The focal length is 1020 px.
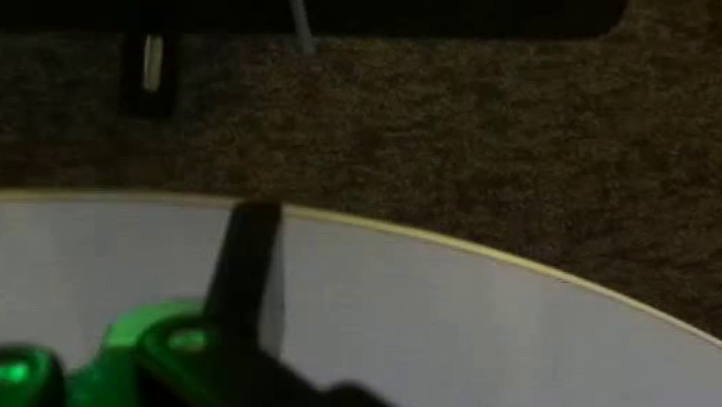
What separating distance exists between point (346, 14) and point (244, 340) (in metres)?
0.286

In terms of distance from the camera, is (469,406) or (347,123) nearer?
(469,406)

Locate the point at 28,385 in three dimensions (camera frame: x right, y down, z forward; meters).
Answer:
(-0.034, 0.018, 0.108)

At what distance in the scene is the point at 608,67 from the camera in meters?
1.235

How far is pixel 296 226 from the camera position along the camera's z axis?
431mm

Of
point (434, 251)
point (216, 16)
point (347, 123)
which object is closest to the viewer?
point (216, 16)

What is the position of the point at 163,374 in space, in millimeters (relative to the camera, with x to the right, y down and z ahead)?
(-21, 18, 111)

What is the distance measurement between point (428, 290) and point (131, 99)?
154mm

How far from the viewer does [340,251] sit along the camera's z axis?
43.8cm

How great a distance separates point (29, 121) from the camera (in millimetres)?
1115

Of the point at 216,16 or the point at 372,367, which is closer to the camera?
the point at 216,16

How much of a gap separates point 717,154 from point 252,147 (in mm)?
580

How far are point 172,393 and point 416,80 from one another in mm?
1100

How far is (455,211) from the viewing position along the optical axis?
122.5 cm

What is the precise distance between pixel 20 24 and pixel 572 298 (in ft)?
0.855

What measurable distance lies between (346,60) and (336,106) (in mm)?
55

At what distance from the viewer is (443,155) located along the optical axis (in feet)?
3.980

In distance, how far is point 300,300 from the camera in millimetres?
439

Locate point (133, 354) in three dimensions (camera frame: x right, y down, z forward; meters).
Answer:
(-0.025, 0.017, 0.116)

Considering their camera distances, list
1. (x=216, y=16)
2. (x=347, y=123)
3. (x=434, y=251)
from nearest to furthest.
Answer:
1. (x=216, y=16)
2. (x=434, y=251)
3. (x=347, y=123)

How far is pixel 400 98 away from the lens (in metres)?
1.193

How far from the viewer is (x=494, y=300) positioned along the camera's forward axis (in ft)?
1.493
